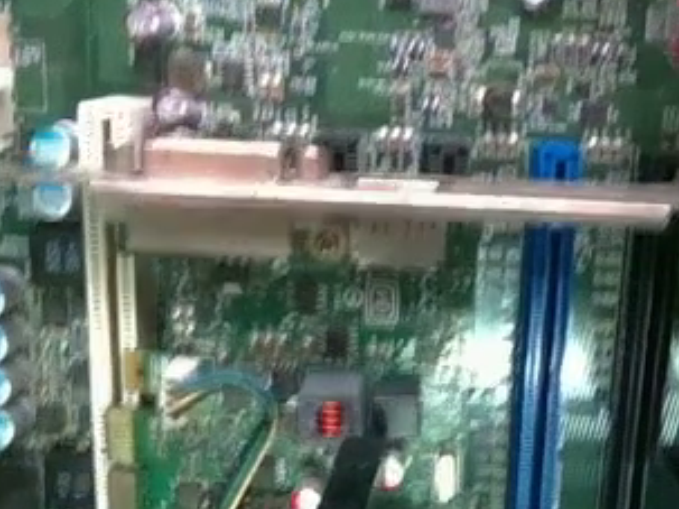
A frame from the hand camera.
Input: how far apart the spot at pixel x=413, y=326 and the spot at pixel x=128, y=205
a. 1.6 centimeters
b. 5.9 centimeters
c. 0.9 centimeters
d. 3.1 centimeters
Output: b. 5.9 centimeters
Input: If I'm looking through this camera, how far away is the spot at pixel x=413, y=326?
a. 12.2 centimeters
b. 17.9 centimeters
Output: b. 17.9 centimeters
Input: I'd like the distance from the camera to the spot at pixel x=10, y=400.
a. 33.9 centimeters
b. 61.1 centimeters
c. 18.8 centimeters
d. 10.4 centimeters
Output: c. 18.8 centimeters
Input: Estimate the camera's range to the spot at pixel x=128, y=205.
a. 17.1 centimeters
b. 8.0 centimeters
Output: a. 17.1 centimeters
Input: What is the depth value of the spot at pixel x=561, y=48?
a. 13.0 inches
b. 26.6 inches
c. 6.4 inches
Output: c. 6.4 inches
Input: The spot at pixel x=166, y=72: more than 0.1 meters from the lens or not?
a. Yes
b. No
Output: a. Yes
